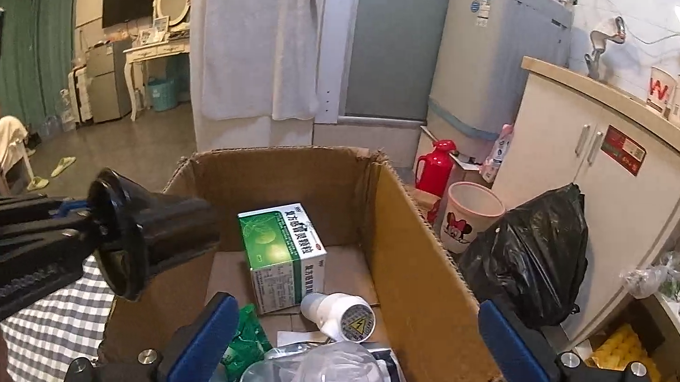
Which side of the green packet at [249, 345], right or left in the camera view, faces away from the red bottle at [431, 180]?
Left.
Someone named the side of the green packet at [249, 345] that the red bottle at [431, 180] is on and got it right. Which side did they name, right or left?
Right.
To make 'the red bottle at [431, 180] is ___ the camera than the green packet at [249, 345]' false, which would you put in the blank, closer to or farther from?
Closer to.
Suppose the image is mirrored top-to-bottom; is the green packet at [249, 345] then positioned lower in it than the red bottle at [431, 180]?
No.
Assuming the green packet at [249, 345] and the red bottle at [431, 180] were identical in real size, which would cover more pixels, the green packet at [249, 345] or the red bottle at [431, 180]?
The green packet.
